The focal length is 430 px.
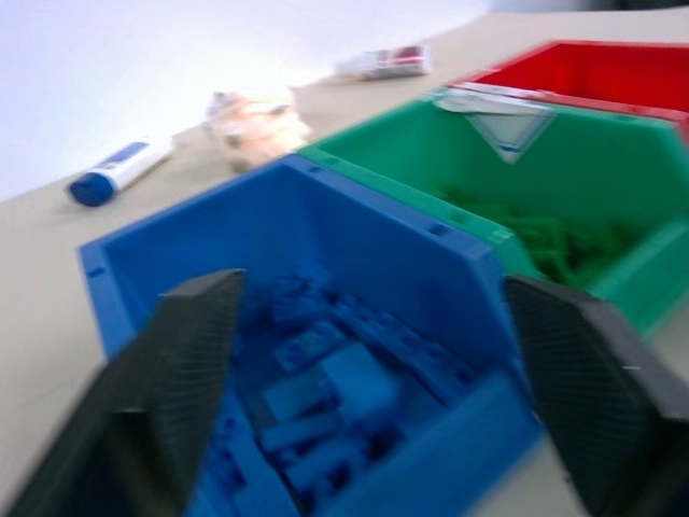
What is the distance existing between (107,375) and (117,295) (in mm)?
123

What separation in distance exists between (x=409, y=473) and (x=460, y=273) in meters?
0.07

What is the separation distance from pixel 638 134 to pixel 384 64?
0.53 meters

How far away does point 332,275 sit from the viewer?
0.25m

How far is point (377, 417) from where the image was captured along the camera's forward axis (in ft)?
0.55

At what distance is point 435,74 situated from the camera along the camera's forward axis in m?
0.61

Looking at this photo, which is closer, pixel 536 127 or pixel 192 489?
pixel 192 489

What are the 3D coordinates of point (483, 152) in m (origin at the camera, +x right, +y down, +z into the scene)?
(0.091, -0.069, 0.270)

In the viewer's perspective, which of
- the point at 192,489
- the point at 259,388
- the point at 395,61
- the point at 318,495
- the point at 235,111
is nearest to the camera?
the point at 192,489

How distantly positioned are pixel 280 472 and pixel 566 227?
0.652ft

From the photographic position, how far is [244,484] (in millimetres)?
147

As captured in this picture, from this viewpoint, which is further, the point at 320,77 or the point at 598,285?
the point at 320,77

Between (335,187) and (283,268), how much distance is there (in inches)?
2.52

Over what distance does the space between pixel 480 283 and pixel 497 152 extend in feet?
0.49

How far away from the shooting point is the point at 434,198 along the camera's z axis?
18.0 centimetres

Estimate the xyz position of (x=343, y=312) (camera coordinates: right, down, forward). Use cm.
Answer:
(0.1, 2.8, 22.9)

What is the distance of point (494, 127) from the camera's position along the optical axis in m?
0.26

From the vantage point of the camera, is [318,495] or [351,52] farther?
[351,52]

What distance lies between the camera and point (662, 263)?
0.17 metres

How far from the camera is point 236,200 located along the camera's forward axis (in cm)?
22.3

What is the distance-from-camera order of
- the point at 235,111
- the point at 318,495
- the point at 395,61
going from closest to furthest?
the point at 318,495 < the point at 235,111 < the point at 395,61

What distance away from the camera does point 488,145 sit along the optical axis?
26.7cm

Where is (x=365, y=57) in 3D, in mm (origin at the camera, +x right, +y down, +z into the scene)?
(37, -328, 679)
